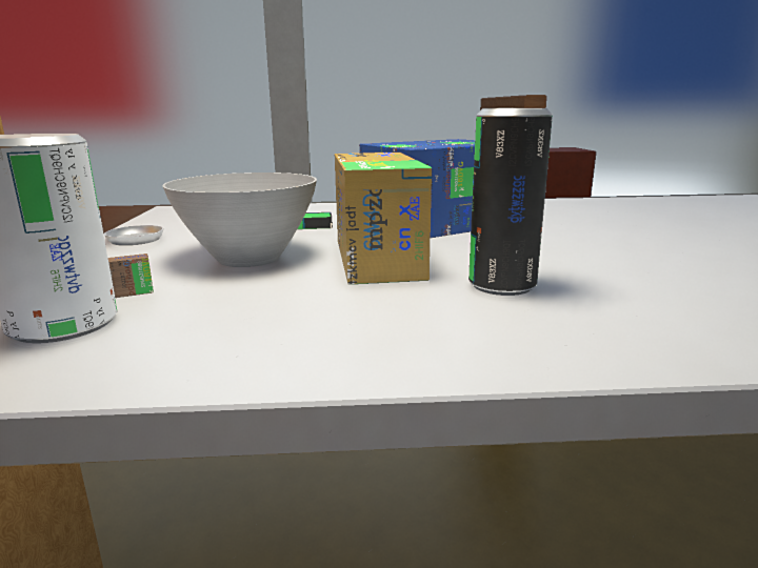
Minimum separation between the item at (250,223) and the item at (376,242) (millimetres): 20
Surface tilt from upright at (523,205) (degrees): 0
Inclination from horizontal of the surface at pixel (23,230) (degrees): 90
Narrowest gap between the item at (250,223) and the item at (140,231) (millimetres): 85
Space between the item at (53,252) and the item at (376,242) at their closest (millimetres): 168
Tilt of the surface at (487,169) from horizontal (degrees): 90
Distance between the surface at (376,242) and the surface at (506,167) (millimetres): 115
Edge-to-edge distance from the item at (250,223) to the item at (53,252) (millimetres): 80
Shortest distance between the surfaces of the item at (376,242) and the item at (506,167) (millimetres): 32
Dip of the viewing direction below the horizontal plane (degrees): 19
